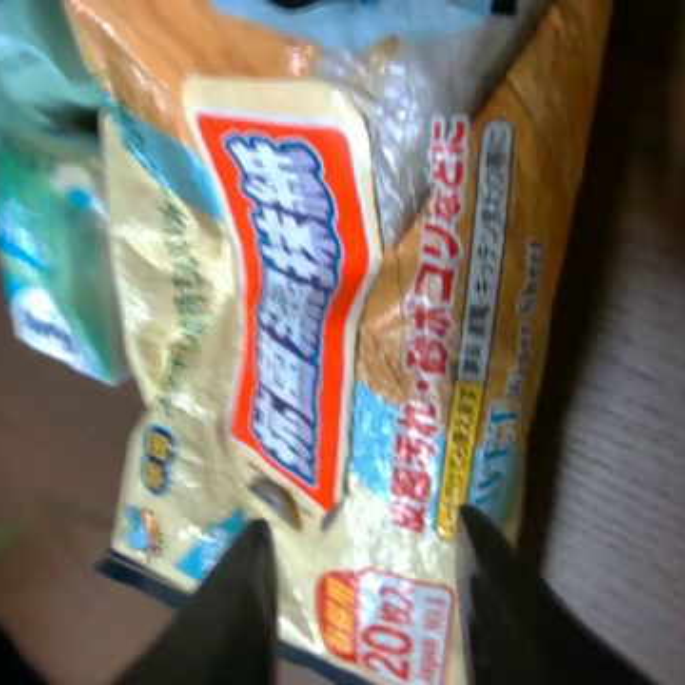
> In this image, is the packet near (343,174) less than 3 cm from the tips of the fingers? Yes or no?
no
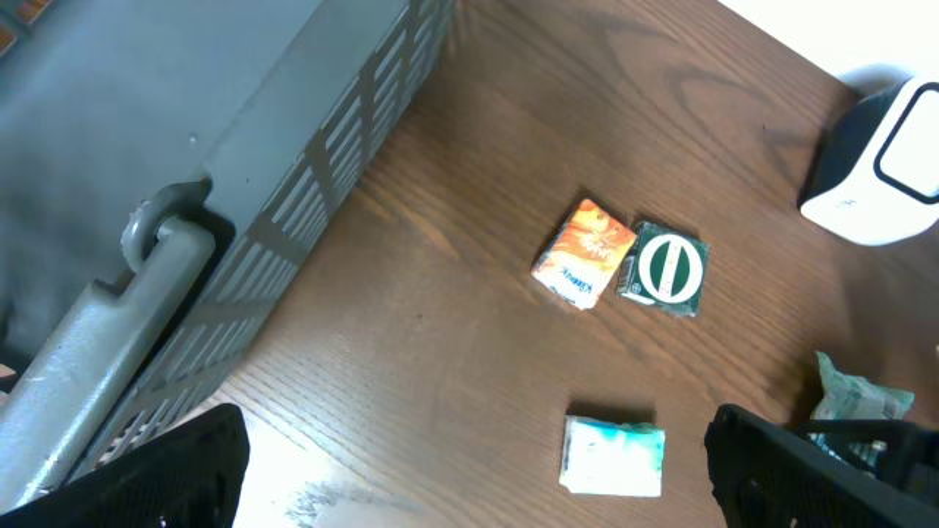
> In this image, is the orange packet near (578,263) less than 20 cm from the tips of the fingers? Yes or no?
no
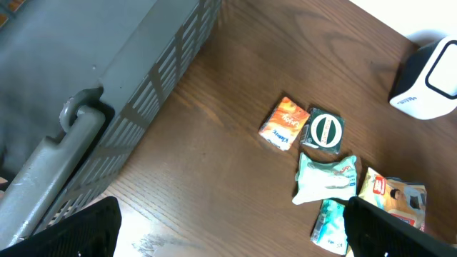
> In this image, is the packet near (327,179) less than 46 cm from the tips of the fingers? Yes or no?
yes
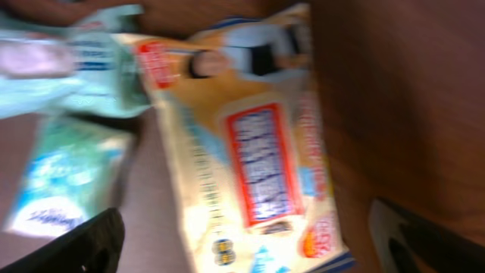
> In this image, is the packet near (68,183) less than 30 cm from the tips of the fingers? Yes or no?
yes
